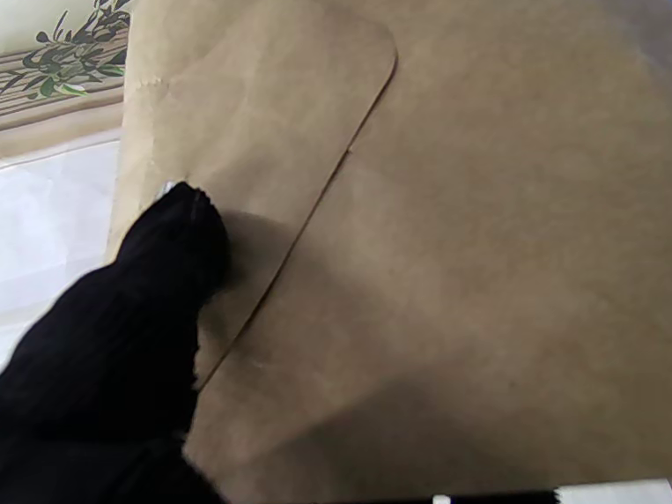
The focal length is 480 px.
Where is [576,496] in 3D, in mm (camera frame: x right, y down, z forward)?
(190, 197, 422)

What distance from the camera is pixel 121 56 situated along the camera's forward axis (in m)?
0.735

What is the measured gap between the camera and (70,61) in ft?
2.435

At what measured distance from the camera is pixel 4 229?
0.567m

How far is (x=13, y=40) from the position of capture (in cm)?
79.6

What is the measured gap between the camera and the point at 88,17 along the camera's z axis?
0.796 m

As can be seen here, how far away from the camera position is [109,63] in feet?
2.396

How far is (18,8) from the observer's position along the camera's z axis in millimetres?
821

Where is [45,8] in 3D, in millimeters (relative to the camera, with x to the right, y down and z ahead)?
(-534, -452, 811)

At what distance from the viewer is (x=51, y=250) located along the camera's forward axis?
0.541 metres

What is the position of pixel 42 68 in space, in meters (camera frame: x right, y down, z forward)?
(-0.491, -0.311, 0.738)

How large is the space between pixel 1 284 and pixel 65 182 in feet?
0.516

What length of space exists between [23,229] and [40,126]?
0.627 feet

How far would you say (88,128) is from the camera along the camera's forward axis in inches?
25.55
